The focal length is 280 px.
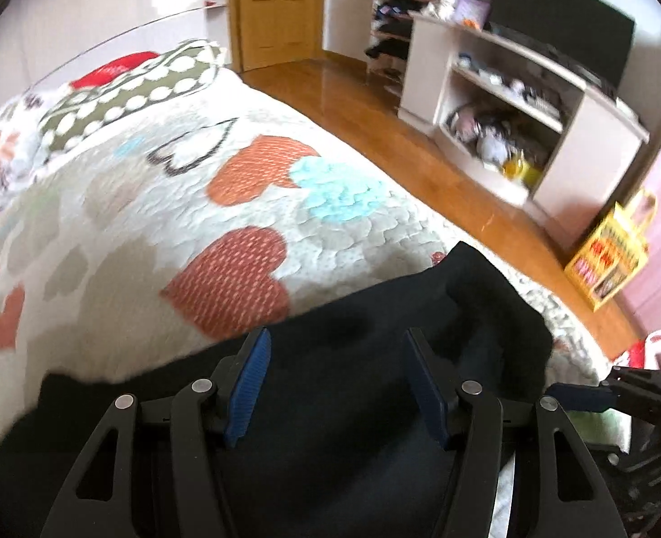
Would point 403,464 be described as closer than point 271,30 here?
Yes

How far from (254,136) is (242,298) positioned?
19.7cm

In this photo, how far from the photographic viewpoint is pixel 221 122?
31.2 cm

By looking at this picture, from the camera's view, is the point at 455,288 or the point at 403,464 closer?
the point at 403,464

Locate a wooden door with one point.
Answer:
(276,16)

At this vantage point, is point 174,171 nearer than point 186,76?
Yes

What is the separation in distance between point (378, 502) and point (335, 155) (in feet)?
0.937

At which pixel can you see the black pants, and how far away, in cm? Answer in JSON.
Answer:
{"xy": [384, 297], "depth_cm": 15.5}

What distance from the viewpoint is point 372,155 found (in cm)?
122.8

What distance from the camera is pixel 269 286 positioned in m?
0.180

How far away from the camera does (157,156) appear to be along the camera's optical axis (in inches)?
10.59

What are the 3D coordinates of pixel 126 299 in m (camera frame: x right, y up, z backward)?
(-0.154, -0.023, -0.168)

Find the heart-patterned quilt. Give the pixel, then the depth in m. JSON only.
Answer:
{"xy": [135, 242], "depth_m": 0.197}

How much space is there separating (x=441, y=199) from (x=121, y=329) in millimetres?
1142

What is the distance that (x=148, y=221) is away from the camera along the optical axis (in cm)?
21.0

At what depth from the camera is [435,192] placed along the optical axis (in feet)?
3.563

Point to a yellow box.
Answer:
(610, 256)

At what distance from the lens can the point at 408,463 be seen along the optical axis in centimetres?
11.1

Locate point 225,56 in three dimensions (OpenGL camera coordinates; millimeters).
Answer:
(-949, 1891, -1831)

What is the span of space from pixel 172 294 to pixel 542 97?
132.4 cm

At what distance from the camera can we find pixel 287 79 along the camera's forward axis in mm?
1895
